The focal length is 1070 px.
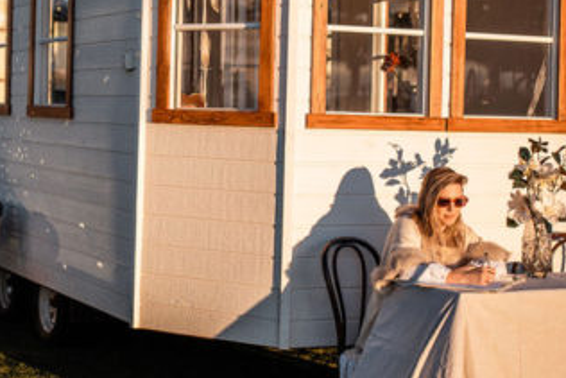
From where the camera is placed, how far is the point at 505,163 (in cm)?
622

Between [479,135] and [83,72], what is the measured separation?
2.53 meters

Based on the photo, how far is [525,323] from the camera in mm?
4695

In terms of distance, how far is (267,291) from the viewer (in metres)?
5.62

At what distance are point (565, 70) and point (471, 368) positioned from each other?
2543 mm

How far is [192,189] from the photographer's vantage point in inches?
231

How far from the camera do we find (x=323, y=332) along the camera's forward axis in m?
5.69

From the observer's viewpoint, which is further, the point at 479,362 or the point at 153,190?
the point at 153,190

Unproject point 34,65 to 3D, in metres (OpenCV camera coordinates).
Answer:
(-1.82, -0.90, 7.69)

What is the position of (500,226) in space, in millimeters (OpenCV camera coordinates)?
(1203, 198, 6252)

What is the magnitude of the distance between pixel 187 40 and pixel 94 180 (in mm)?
1203

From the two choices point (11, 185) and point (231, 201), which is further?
point (11, 185)

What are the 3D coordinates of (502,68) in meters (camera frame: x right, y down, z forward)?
(1.25, -0.70, 6.32)

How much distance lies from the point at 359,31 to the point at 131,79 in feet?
4.44

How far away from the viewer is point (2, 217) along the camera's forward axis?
819cm

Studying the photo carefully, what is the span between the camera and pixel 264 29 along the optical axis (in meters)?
5.58

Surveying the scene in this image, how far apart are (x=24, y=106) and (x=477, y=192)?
139 inches

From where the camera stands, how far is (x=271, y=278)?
18.4 feet

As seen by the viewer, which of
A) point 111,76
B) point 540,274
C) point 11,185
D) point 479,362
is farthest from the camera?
point 11,185

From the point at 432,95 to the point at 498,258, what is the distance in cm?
105

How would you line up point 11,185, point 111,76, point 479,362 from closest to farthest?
point 479,362 < point 111,76 < point 11,185

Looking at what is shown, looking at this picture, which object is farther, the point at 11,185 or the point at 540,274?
the point at 11,185

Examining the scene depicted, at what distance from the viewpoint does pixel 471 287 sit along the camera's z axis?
4721 millimetres
